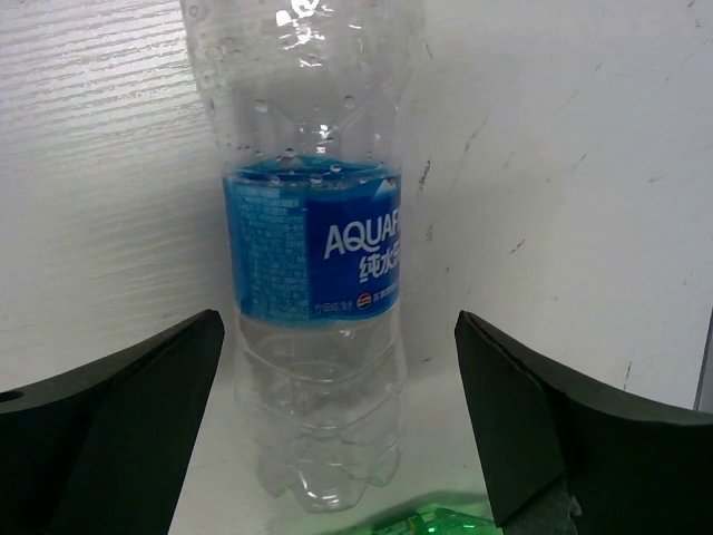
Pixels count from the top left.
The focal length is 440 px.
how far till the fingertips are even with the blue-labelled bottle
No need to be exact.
~8 centimetres.
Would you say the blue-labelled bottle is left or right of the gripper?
Left.
